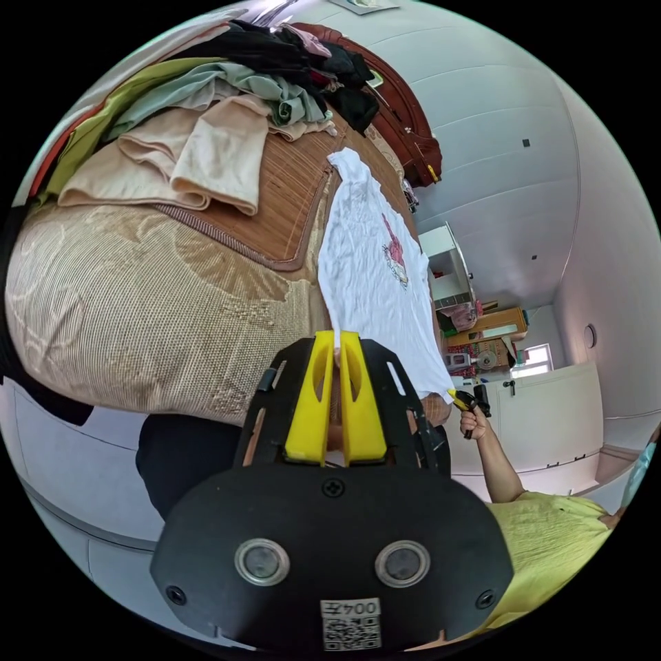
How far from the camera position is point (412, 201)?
1733 mm

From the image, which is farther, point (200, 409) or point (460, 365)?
point (460, 365)

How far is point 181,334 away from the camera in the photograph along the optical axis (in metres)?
0.103

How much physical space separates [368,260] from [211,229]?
36.0 cm

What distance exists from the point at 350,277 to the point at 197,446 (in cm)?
33.9

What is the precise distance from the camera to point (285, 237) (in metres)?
0.244

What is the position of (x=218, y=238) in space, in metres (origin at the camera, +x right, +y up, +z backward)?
(-0.114, 0.101, -0.163)

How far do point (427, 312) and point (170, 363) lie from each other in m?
0.848

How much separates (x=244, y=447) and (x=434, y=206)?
314.7 cm

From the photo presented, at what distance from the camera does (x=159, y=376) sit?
9.5cm

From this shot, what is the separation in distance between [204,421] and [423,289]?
0.906 m

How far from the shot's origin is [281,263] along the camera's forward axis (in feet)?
0.729

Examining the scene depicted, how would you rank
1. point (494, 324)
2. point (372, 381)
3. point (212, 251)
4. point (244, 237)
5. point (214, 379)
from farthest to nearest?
point (494, 324)
point (244, 237)
point (212, 251)
point (214, 379)
point (372, 381)

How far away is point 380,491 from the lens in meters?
0.045

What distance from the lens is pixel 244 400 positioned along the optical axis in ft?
0.444

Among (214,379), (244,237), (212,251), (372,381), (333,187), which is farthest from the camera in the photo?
(333,187)

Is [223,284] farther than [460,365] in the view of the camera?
No

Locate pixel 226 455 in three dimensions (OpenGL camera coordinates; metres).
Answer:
(-0.101, -0.111, -0.151)

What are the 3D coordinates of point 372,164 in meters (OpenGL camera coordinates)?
(0.244, 1.027, -0.871)

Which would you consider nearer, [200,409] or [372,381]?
[372,381]

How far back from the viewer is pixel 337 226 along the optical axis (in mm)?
361

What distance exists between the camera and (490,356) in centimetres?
356.1

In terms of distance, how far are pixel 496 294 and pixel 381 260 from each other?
494.3 cm
